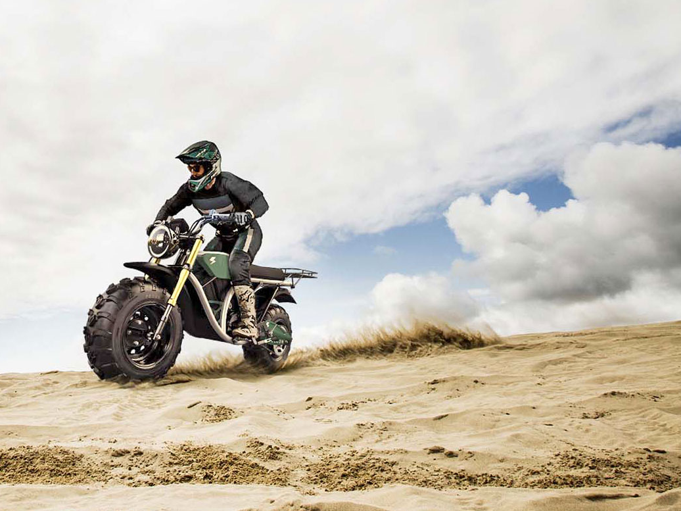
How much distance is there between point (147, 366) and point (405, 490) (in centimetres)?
413

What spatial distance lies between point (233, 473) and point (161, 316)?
3489mm

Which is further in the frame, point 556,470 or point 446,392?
point 446,392

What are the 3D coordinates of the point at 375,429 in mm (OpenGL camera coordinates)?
(231, -1193, -4423)

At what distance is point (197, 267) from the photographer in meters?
7.24

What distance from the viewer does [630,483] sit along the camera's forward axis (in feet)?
10.9

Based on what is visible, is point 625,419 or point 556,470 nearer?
point 556,470

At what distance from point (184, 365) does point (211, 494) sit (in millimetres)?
4863

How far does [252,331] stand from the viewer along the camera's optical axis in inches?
296

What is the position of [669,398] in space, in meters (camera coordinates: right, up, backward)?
(2.63, -1.15, -5.26)

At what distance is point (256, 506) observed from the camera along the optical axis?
9.21 ft

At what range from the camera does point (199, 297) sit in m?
7.09

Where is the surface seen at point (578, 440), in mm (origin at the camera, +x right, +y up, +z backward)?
(1520, -1187, -4183)

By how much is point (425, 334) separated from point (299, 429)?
551 centimetres

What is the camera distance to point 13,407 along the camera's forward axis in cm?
581

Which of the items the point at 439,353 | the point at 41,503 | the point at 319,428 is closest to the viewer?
the point at 41,503

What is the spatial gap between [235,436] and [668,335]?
740cm

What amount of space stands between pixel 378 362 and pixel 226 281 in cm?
243

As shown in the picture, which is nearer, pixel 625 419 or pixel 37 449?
pixel 37 449

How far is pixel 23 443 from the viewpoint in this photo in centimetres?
411

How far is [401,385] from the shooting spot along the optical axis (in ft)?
20.6

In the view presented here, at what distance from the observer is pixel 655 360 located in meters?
7.17

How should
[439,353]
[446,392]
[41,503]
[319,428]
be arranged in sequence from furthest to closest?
[439,353], [446,392], [319,428], [41,503]
